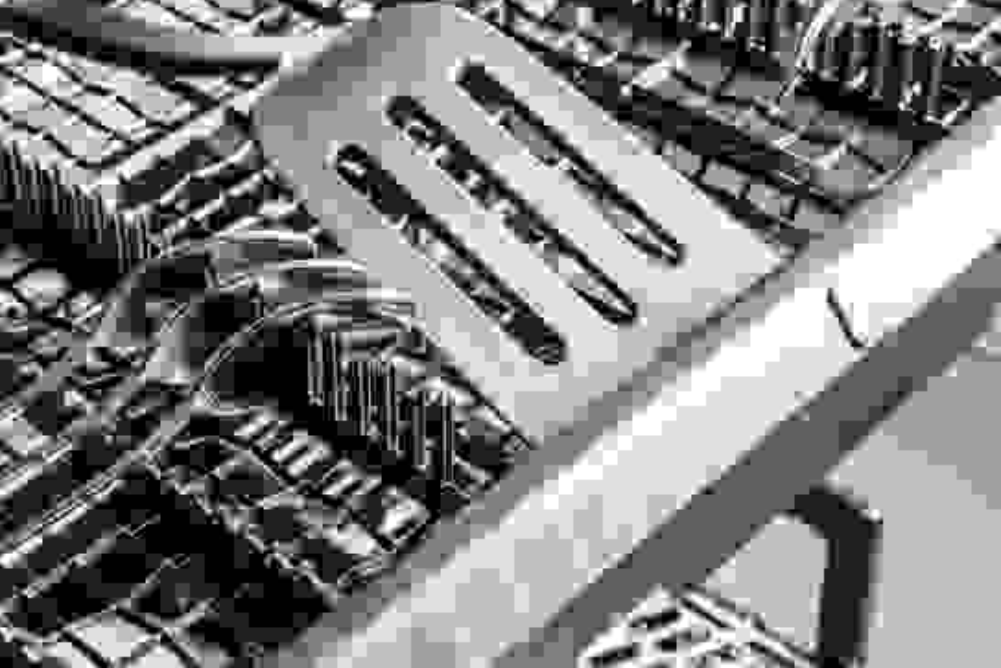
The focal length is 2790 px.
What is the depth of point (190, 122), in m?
0.633
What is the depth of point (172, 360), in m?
0.545
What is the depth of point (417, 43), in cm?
51.7
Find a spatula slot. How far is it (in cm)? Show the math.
Pixel: (511, 209)
Opposite edges: (391, 100), (635, 320)
Span in pixels = √((635 − 391)² + (320 − 100)²) = 329 px
Physical span ≈ 6.9 cm
Depth = focal length × physical span / span in pixels = 2790 × 6.9 / 329 = 58.5 cm
